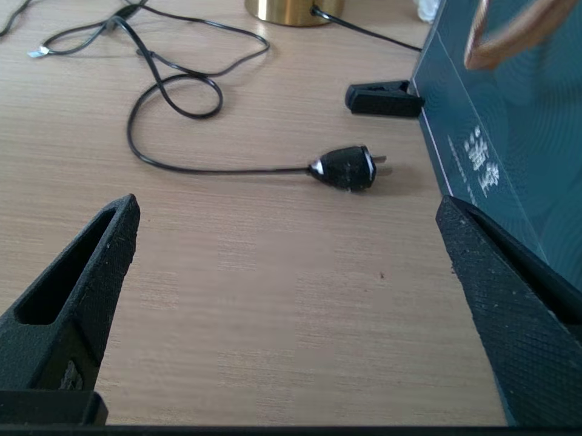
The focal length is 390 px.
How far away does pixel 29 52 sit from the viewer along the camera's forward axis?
36.2 cm

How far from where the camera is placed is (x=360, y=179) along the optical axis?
27.7 centimetres

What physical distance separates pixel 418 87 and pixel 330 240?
0.647 feet

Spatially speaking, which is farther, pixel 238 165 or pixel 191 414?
pixel 238 165

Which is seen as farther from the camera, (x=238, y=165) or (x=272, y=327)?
(x=238, y=165)

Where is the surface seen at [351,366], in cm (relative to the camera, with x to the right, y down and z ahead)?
(3.0, 7.5, 20.2)

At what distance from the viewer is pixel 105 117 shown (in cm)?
31.4

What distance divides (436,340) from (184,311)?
0.450 feet

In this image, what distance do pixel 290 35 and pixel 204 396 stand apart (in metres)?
0.387

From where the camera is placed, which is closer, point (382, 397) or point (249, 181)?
point (382, 397)

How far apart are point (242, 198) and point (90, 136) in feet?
0.446

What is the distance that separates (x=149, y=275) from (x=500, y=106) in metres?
0.225

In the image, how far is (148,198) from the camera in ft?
0.857

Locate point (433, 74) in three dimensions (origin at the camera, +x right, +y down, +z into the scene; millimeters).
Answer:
(117, -120, 338)

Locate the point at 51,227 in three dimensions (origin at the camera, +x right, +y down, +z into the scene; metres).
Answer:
(-0.152, 0.006, 0.236)

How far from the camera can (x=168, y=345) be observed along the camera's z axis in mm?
197

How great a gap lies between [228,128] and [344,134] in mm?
96

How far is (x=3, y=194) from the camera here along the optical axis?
0.816 feet

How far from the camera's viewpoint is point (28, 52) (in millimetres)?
365

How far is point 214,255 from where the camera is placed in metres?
0.237

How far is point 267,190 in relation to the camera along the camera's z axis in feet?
0.916

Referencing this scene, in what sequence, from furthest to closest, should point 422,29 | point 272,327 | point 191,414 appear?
point 422,29, point 272,327, point 191,414

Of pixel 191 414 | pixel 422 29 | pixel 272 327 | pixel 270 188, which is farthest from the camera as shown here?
pixel 422 29
